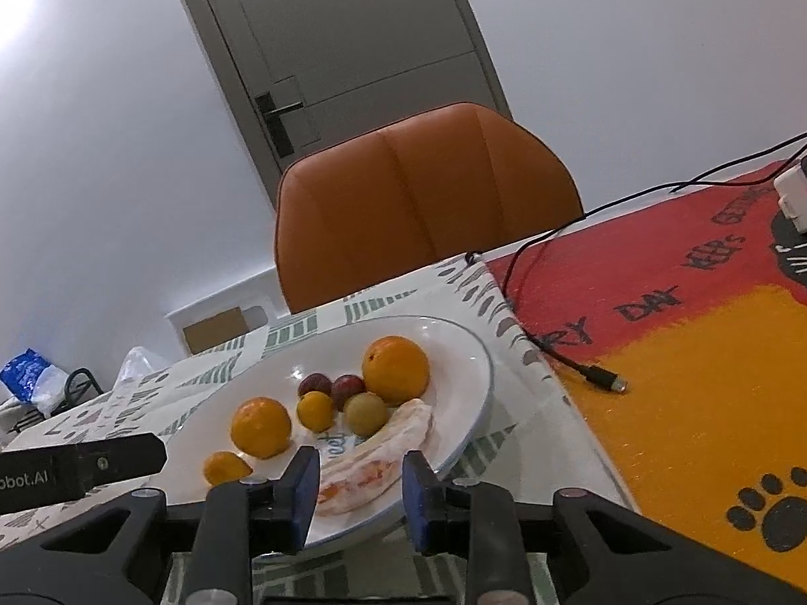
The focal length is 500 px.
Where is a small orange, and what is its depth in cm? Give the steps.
Pixel: (394, 362)
Edges: (365, 382), (426, 356)
Span in the image = sqrt((426 - 365)^2 + (382 - 356)^2) = 66 px
True span ≈ 3.9 cm
Depth = focal length * true span / span in the image = 500 * 3.9 / 66 = 29.5 cm
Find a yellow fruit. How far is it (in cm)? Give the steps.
Pixel: (261, 428)
Edges: (256, 457), (266, 397)
Span in the image = sqrt((266 - 256)^2 + (457 - 397)^2) = 61 px
True span ≈ 3.8 cm
Depth = focal length * true span / span in the image = 500 * 3.8 / 61 = 31.1 cm
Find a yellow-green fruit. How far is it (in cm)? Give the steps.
Pixel: (316, 407)
Edges: (315, 391), (315, 432)
Span in the image = 432 - 391 = 41 px
True span ≈ 2.6 cm
Depth = focal length * true span / span in the image = 500 * 2.6 / 41 = 31.7 cm
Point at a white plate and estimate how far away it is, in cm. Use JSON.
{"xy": [461, 367], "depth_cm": 27.1}
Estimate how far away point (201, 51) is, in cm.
143.0
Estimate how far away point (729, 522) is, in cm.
14.7
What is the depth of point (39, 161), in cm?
152.6
